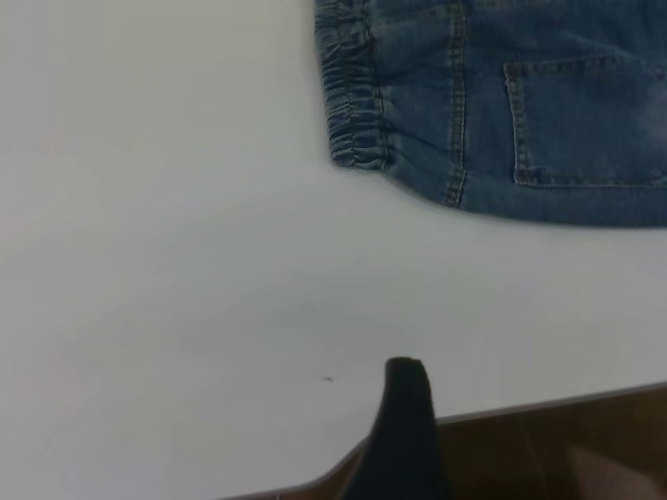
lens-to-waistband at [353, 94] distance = 48.4cm
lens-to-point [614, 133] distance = 47.5cm
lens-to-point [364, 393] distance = 38.9cm
